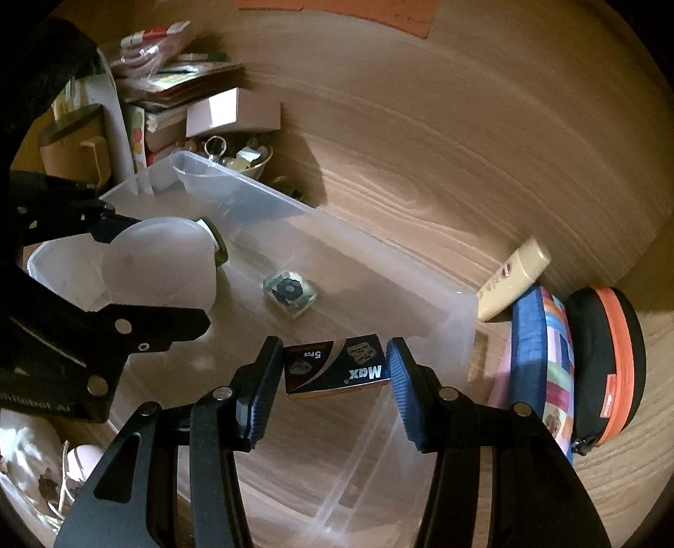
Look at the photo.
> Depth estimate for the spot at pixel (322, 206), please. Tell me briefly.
Along the camera's viewing axis, the spot at pixel (322, 206) is 28.9 centimetres out.
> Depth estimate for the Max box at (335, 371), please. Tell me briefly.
Along the camera's viewing axis, the Max box at (335, 371) is 11.3 centimetres out.
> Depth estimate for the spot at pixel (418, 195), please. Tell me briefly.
Along the camera's viewing axis, the spot at pixel (418, 195) is 23.8 centimetres out.
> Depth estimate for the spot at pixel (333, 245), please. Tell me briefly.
Along the camera's viewing axis, the spot at pixel (333, 245) is 16.6 centimetres out.
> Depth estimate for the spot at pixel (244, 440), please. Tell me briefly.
Along the camera's viewing axis, the spot at pixel (244, 440) is 6.4 centimetres out.
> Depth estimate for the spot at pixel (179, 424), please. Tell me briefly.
Along the camera's viewing axis, the spot at pixel (179, 424) is 6.4 centimetres out.
